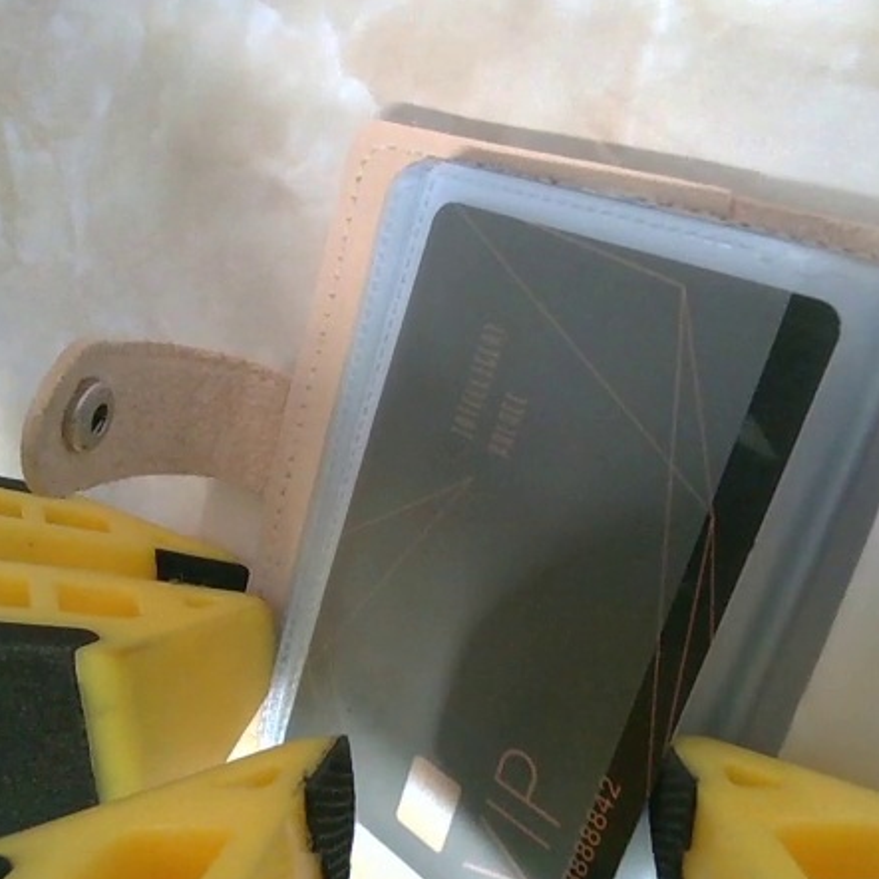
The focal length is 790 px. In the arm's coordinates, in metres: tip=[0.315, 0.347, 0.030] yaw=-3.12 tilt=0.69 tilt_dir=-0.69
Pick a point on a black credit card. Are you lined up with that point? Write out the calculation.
Black credit card: at (591, 402)
Spot straight below the gripper: (522, 762)
Gap right in the picture ≈ 0.009 m
Gap up in the picture ≈ 0.044 m
Picture right, in the arm's axes = (cos(yaw), sin(yaw)) = (cos(-3.12), sin(-3.12)) = (-1.000, -0.022)
Picture up, in the arm's axes = (-sin(yaw), cos(yaw)) = (0.022, -1.000)
Move = gap right × picture right + gap up × picture up = 0.009 × (-1.000, -0.022) + 0.044 × (0.022, -1.000) = (-0.008, -0.044) m
Target = tip + move = (0.315, 0.347) + (-0.008, -0.044) = (0.307, 0.303) m
Distance to move = √((-0.008)² + (-0.044)²) = 0.045 m
Lined up (within 0.02 m)? 0.045 ≥ 0.02, so no
